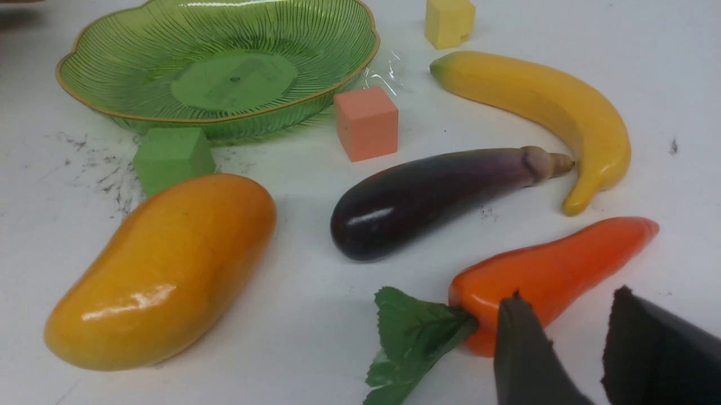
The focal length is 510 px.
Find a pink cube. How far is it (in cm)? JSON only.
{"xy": [366, 110], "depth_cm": 33.5}
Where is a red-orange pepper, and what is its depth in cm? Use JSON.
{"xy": [552, 270], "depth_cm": 23.8}
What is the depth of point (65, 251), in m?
0.304
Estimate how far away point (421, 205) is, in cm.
27.2
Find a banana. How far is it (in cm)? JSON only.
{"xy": [504, 82], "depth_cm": 37.6}
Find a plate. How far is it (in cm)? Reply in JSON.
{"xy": [231, 66], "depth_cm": 46.1}
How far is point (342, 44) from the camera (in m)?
0.449
